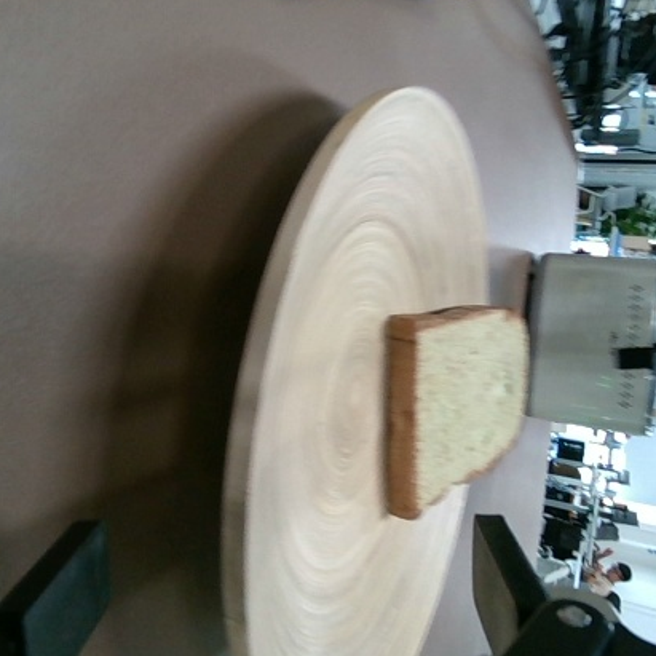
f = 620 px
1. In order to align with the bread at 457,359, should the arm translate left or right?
right
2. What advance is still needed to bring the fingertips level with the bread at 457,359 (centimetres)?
20.3
